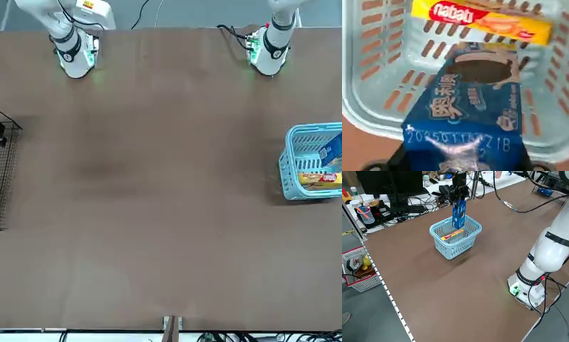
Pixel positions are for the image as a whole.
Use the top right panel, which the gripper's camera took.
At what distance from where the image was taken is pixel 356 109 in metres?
0.353

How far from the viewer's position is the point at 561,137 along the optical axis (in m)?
0.338

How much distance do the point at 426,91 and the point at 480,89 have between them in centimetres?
3.2

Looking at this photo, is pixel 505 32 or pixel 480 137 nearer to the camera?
pixel 480 137

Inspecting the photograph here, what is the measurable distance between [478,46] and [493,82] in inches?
3.57

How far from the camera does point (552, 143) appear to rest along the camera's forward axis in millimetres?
339

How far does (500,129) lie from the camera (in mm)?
118

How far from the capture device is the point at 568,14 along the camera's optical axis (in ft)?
1.230

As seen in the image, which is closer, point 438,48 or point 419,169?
point 419,169

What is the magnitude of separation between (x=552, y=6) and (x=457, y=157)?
1.243 feet

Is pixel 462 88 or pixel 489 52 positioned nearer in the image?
pixel 462 88

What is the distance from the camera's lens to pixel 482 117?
12.6cm

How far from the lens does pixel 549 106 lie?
15.90 inches

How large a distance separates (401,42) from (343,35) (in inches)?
6.34

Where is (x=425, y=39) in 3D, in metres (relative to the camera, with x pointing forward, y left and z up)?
(0.481, 0.054, 0.083)

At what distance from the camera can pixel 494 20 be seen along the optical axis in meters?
0.352

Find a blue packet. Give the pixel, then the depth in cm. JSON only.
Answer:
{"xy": [468, 143], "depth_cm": 12.0}

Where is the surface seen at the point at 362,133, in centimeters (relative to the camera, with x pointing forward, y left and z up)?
(58.5, 19.3, -9.8)
